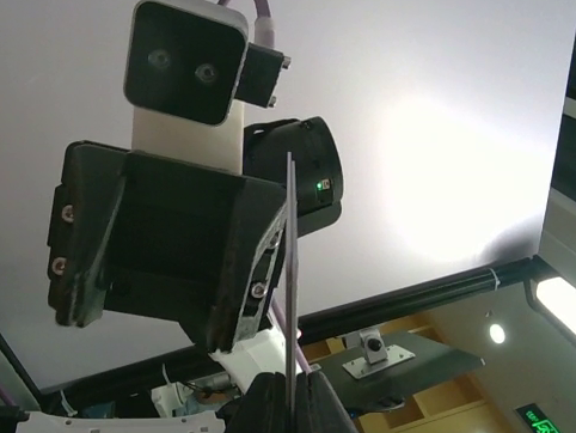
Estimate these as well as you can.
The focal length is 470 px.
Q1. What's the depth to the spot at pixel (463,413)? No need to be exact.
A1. 329 cm.

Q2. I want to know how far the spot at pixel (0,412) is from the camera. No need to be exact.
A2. 41 cm.

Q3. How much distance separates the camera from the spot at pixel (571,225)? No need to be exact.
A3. 235 cm.

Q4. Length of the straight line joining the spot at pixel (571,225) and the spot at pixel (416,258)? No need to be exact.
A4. 196 cm.

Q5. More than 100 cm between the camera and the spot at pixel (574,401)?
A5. Yes.

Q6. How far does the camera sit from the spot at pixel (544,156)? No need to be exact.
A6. 76 cm.

